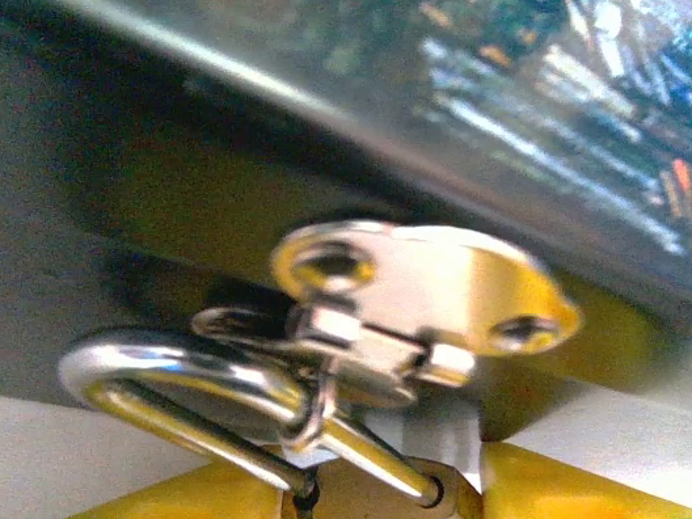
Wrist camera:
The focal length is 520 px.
how far away is pixel (47, 307) from pixel (439, 84)
I need it in centimeters. Round it. Return JSON.
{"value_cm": 5}
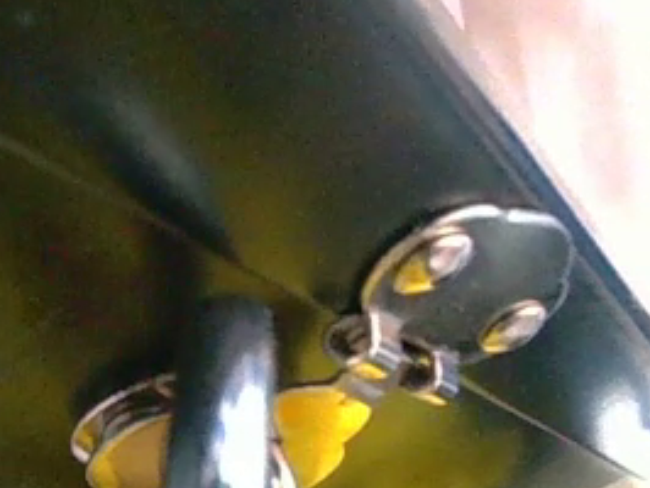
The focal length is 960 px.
how far away is pixel (445, 352) from pixel (507, 32)
I need it in centimeters. Round it. Return JSON.
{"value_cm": 70}
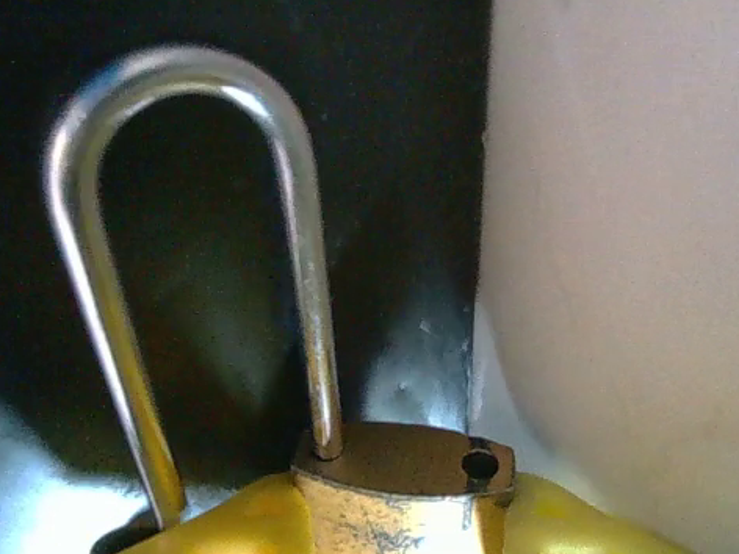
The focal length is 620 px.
how far away is pixel (30, 428) from pixel (130, 343)
I need it in centimeters. Round it. Return JSON.
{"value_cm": 2}
